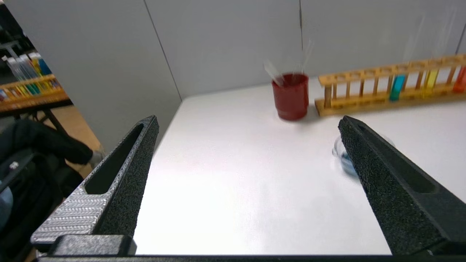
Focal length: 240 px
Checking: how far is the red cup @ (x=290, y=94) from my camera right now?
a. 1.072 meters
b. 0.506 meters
b
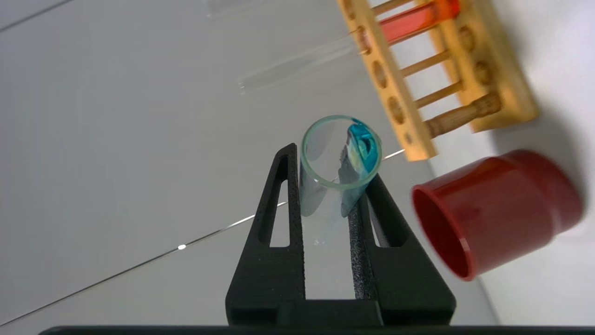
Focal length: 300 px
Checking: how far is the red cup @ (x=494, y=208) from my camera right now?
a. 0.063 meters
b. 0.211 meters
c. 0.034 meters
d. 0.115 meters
b
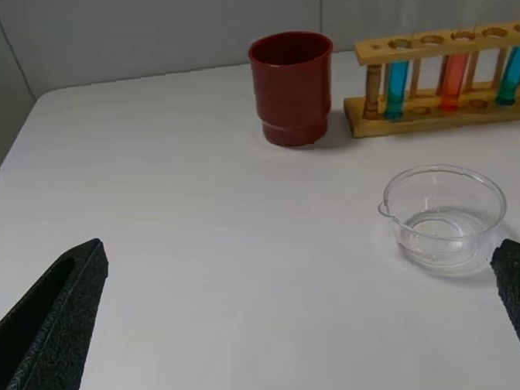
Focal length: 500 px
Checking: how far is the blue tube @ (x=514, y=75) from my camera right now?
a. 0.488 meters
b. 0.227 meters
a
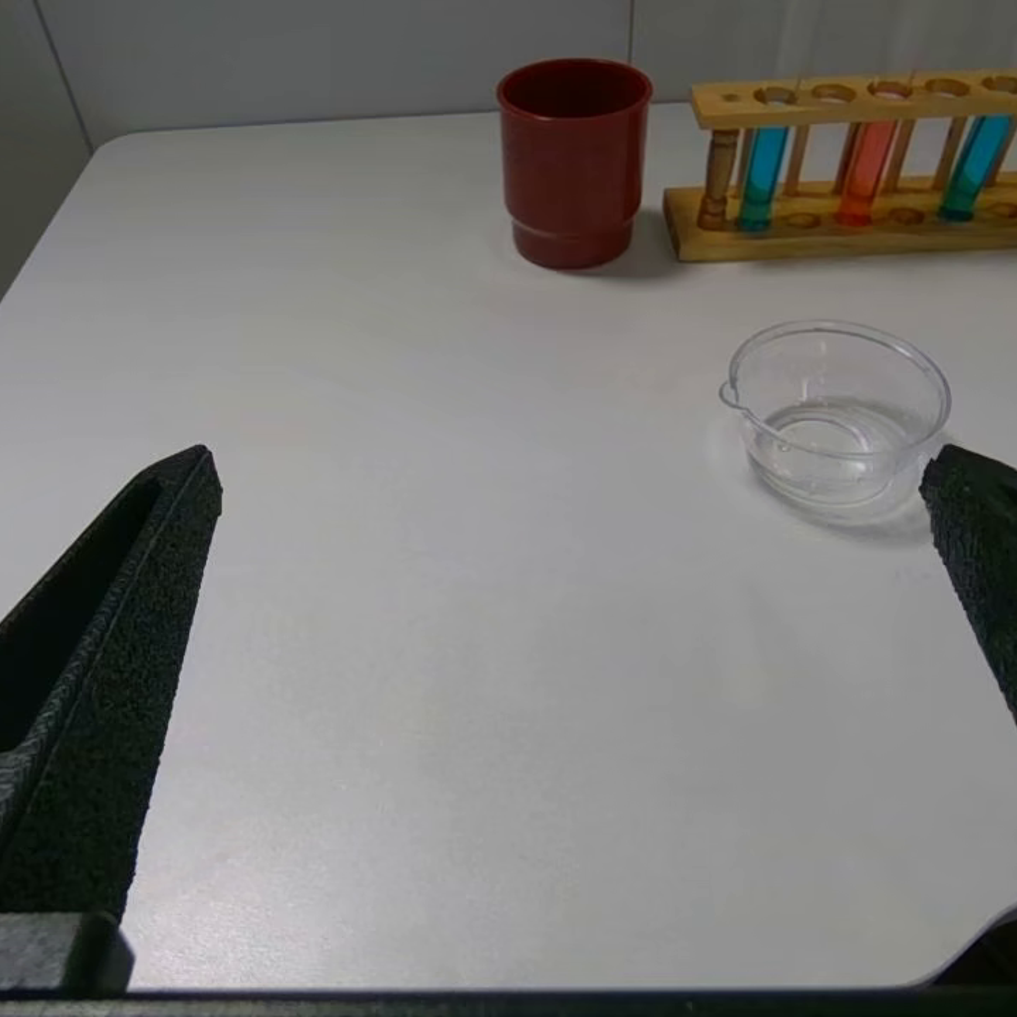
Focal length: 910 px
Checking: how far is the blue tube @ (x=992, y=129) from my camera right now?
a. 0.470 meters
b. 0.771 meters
a
